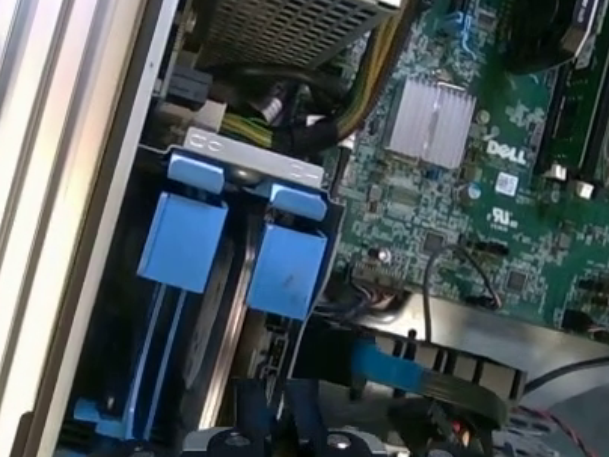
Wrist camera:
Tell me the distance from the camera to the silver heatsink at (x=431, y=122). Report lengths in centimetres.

33.1 cm

